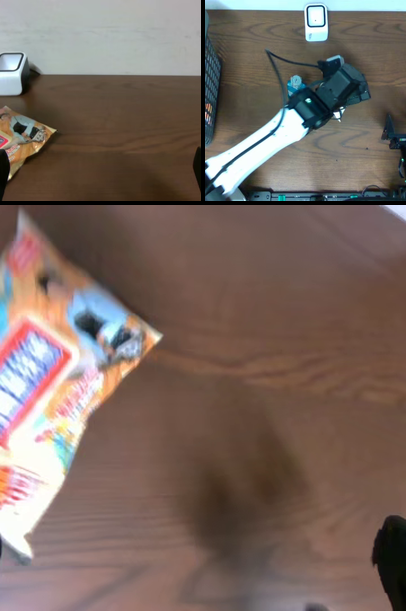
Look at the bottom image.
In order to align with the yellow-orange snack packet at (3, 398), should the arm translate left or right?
left

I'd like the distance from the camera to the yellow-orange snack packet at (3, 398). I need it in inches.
10 inches

